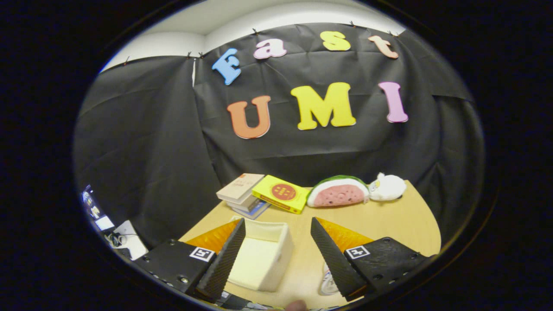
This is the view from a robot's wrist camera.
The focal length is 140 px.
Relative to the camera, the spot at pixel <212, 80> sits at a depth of 85.6 cm.
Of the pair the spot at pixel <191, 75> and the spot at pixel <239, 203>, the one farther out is the spot at pixel <191, 75>.
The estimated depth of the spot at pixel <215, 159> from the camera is 103.9 cm.
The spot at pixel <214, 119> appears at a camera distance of 93.1 cm.
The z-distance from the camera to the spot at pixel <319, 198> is 58.0 cm.
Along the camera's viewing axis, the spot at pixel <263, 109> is 84.6 cm out.
